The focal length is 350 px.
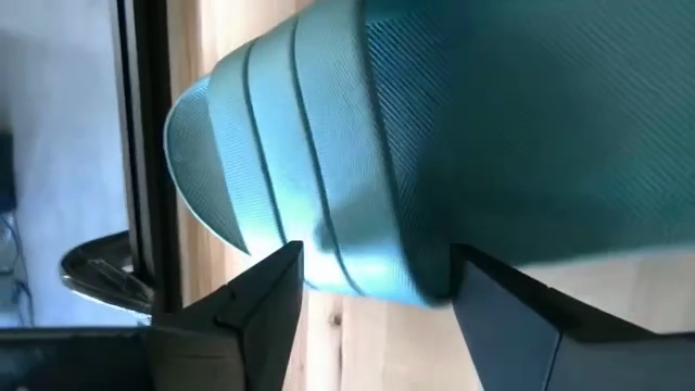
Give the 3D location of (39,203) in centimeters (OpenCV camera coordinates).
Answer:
(-146.8, 2.3, 164.4)

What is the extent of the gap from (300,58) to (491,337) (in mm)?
89

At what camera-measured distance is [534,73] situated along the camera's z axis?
0.344ft

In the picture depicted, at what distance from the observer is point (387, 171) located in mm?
100

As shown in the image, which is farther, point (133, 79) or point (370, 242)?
point (133, 79)

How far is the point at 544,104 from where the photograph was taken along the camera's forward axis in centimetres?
10.6

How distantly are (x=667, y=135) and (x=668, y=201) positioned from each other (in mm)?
19

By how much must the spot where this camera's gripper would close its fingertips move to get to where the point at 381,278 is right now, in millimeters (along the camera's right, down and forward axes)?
(0, 6, 0)

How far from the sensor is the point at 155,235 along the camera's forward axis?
8.46 inches

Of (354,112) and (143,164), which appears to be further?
(143,164)

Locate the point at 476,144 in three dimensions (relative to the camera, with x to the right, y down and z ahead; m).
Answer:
(0.040, -0.017, 0.113)

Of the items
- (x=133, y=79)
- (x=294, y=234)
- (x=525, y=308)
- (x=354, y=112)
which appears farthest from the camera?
(x=133, y=79)

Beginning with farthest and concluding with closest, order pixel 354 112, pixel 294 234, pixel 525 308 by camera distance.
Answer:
pixel 294 234 → pixel 354 112 → pixel 525 308

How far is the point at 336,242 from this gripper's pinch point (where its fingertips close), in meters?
0.016

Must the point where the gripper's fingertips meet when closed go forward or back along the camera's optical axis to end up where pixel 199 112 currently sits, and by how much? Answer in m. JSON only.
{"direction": "forward", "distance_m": 0.051}

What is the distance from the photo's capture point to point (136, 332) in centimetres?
3.4

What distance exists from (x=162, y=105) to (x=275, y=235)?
0.126 m

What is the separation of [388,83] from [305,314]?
13.0cm

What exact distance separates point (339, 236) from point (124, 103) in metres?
0.168

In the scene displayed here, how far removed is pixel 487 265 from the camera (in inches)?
3.43

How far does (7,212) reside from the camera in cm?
181.9

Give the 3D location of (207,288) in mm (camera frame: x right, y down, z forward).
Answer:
(-88, 56, 218)

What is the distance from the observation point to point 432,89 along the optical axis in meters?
0.110

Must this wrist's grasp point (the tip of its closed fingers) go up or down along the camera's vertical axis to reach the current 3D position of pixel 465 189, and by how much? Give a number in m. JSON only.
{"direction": "up", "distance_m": 0.022}

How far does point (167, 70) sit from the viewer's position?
199 millimetres

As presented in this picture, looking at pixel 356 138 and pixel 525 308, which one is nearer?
pixel 525 308

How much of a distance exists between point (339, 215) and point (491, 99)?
60 millimetres
